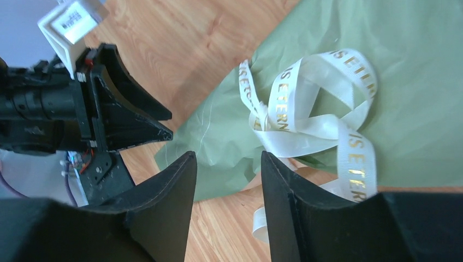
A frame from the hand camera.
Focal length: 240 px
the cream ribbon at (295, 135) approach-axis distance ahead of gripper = 6 cm
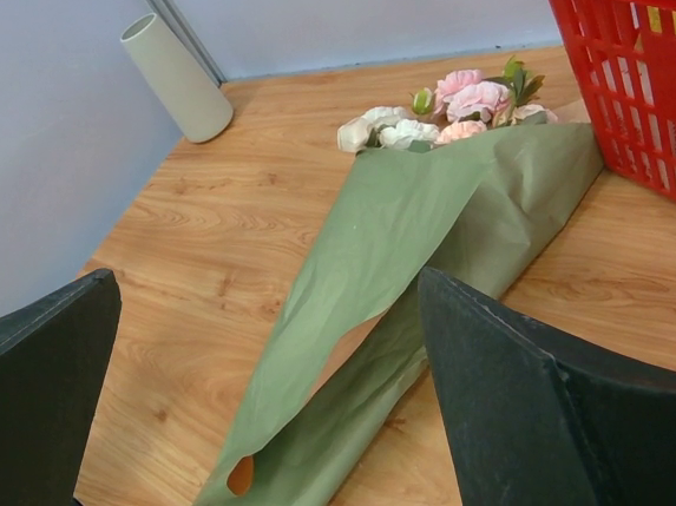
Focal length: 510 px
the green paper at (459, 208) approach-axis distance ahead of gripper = 14 cm
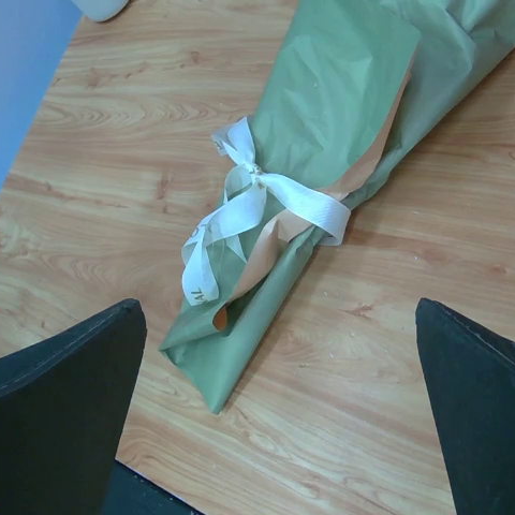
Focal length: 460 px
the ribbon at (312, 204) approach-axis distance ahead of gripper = 18 cm
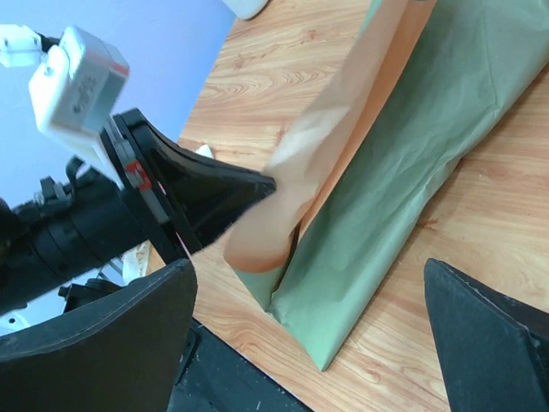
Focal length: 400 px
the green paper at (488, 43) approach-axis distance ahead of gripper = 25 cm
